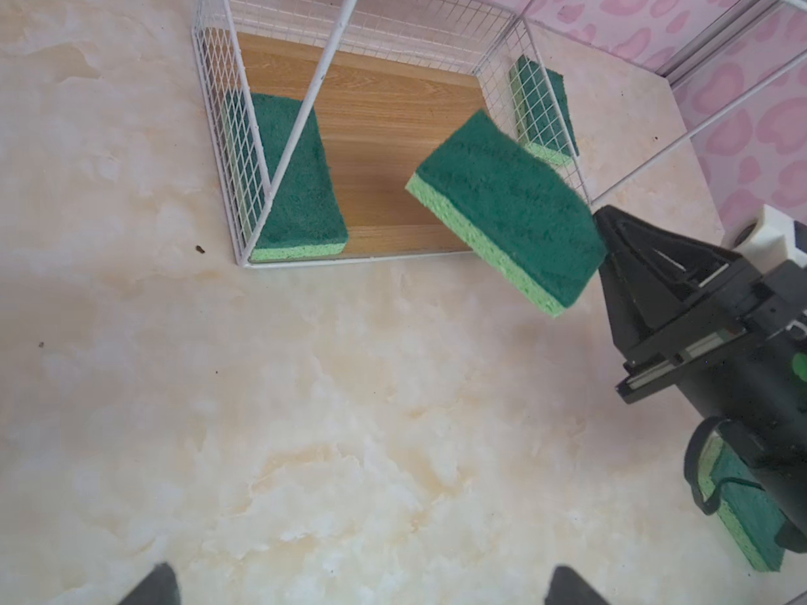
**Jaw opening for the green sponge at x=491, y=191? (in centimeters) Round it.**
about 11 centimeters

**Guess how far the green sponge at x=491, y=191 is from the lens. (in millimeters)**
about 254 millimeters

